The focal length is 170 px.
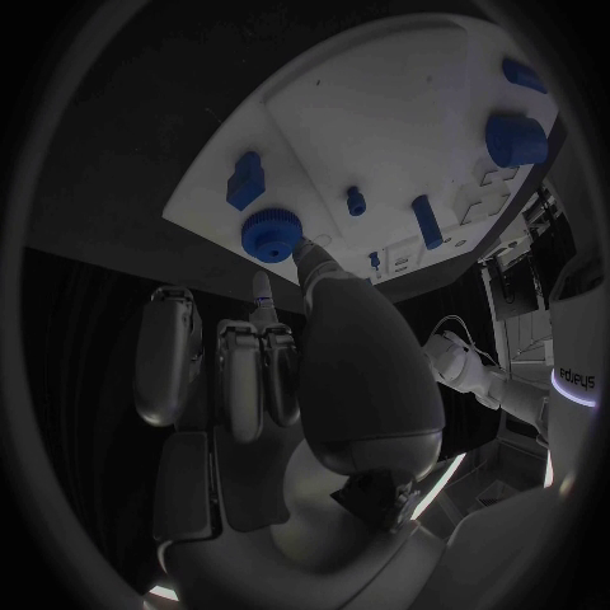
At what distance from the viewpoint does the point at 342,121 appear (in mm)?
68

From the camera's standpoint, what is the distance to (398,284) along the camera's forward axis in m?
0.432

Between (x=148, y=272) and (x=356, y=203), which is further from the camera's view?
(x=148, y=272)

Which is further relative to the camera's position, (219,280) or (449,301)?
(449,301)

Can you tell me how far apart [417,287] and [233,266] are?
1.908 feet

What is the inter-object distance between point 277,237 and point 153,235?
0.432ft

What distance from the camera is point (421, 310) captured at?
121.9 cm

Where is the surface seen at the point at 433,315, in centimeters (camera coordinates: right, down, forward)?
(112.4, 7.8, 118.6)

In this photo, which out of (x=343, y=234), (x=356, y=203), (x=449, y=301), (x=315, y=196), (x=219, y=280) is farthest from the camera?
(x=449, y=301)

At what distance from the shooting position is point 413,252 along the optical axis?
0.762ft

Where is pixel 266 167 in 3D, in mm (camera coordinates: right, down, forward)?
(-24, -75, 100)

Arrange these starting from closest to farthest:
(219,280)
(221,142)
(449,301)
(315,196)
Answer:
(221,142) → (315,196) → (219,280) → (449,301)

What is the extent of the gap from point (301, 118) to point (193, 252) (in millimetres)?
167

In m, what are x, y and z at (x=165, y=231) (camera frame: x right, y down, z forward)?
(-0.134, -0.058, 0.132)

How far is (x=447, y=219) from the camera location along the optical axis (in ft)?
0.561

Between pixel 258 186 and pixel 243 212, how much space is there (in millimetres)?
56

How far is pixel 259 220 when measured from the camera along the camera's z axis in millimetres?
134

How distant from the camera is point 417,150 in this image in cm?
8.0

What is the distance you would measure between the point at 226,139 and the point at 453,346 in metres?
0.509

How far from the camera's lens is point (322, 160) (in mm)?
89

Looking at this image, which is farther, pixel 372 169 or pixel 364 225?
pixel 364 225

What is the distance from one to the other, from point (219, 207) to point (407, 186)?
15.3 cm

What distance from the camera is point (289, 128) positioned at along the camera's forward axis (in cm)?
6.9
